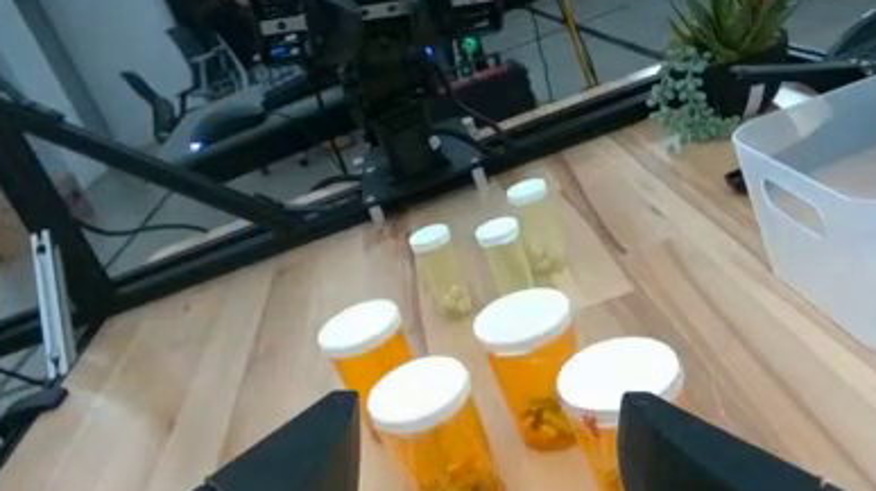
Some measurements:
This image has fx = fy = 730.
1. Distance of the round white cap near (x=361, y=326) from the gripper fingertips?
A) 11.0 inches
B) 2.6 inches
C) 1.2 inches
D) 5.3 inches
A) 11.0 inches
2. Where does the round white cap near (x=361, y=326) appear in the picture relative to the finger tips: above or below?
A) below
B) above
B) above
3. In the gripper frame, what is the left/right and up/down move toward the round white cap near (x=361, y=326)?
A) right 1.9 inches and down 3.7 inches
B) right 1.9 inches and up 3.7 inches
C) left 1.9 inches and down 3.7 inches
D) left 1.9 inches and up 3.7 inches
C) left 1.9 inches and down 3.7 inches
